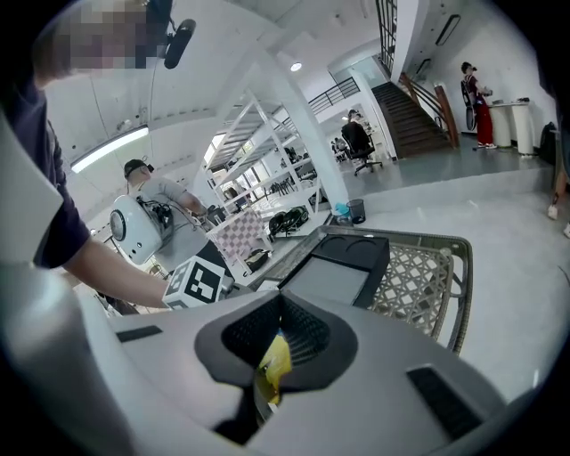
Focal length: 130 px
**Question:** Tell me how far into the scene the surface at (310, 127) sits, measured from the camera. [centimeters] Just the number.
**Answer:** 138.1

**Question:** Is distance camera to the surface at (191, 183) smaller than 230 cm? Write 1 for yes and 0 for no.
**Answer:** 0

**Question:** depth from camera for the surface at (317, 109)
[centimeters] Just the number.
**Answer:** 545.1

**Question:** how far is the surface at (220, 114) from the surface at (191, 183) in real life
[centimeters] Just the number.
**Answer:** 404.2

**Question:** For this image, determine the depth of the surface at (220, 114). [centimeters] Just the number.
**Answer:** 207.0

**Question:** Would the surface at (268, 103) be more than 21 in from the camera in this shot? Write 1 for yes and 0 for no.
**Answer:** 1

